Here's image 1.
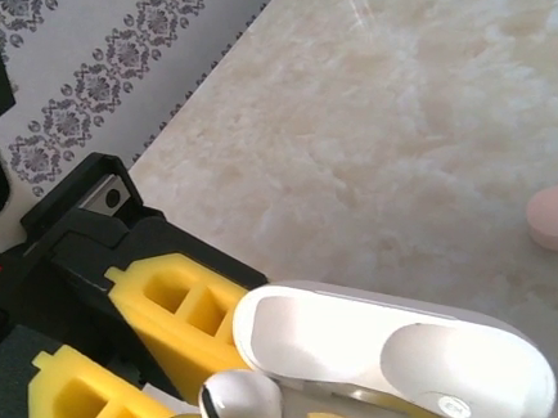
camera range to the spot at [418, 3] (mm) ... 554
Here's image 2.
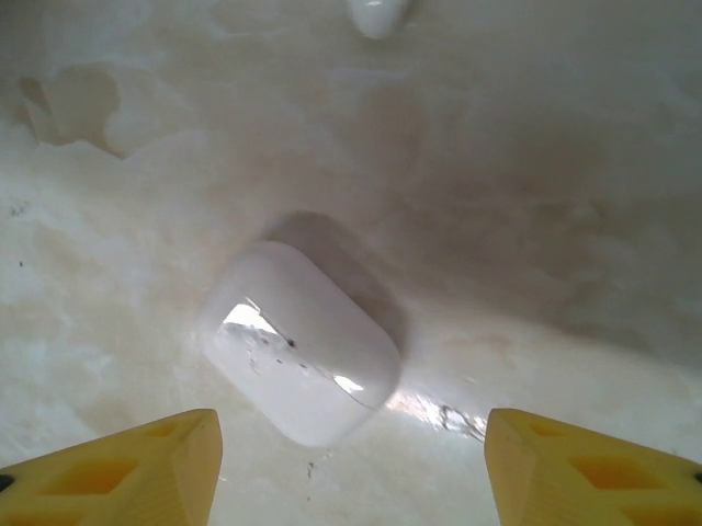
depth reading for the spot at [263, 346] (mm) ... 118
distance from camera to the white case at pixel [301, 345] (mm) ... 115
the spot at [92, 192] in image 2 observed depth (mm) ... 147
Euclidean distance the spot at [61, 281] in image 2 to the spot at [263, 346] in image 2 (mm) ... 93
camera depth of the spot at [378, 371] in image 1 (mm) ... 95
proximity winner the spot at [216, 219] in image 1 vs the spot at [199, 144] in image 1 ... spot at [216, 219] in image 1
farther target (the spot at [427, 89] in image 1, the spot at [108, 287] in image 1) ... spot at [427, 89] in image 1
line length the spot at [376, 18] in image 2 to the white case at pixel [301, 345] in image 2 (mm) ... 85
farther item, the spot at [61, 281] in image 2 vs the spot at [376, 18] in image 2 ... spot at [61, 281] in image 2
